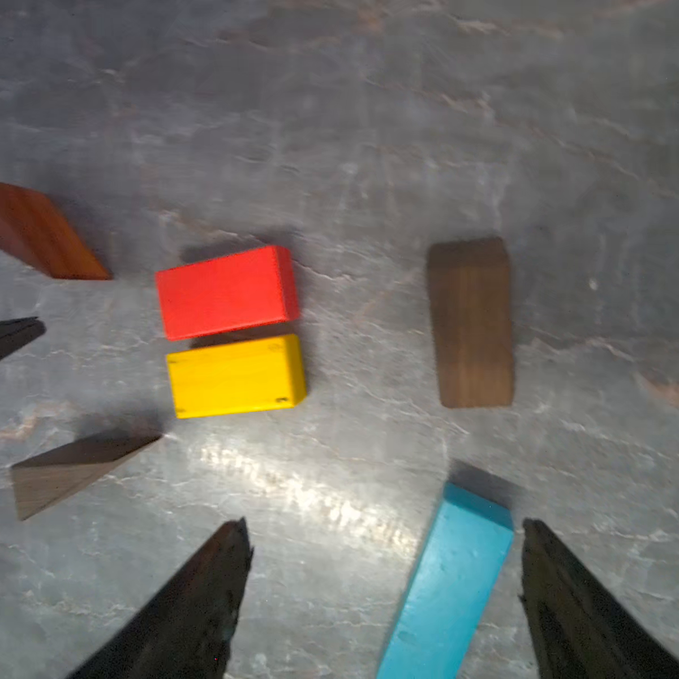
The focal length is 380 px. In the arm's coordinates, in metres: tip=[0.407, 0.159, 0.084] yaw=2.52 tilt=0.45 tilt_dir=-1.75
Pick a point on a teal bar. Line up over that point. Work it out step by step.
Teal bar: pixel (455, 581)
Spot straight below the gripper: (411, 447)
Gap right in the image ≈ 0.020 m
Gap up in the image ≈ -0.045 m
Image right, in the arm's axes = (cos(yaw), sin(yaw)) = (cos(2.52), sin(2.52)) = (-0.813, 0.582)
Image up, in the arm's axes = (-sin(yaw), cos(yaw)) = (-0.582, -0.813)
Move = gap right * image right + gap up * image up = 0.020 * (-0.813, 0.582) + (-0.045) * (-0.582, -0.813) = (0.010, 0.048) m
Goal = tip + move = (0.407, 0.159) + (0.010, 0.048) = (0.417, 0.207) m
Length of the move = sqrt(0.010^2 + 0.048^2) = 0.049 m
Lined up to begin with (within 0.02 m)? 0.049 >= 0.02, so no
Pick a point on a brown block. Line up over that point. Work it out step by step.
Brown block: pixel (471, 322)
Spot straight below the gripper: (411, 447)
Gap right in the image ≈ 0.024 m
Gap up in the image ≈ 0.051 m
Image right, in the arm's axes = (cos(yaw), sin(yaw)) = (cos(2.52), sin(2.52)) = (-0.813, 0.582)
Image up, in the arm's axes = (-sin(yaw), cos(yaw)) = (-0.582, -0.813)
Move = gap right * image right + gap up * image up = 0.024 * (-0.813, 0.582) + 0.051 * (-0.582, -0.813) = (-0.049, -0.027) m
Goal = tip + move = (0.407, 0.159) + (-0.049, -0.027) = (0.358, 0.132) m
Length of the move = sqrt((-0.049)^2 + (-0.027)^2) = 0.056 m
Lined up to begin with (within 0.02 m)? 0.056 >= 0.02, so no
